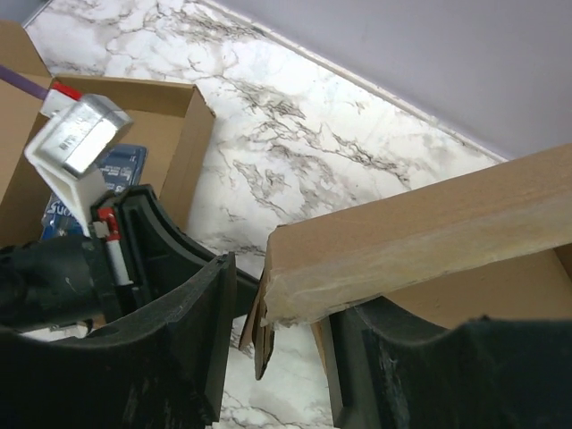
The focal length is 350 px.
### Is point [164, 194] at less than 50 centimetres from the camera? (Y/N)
Y

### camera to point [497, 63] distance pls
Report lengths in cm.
31.0

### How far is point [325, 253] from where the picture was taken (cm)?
10.1

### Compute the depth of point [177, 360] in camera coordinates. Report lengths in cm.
7.1

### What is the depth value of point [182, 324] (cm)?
7.8

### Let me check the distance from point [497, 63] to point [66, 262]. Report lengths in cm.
37.4

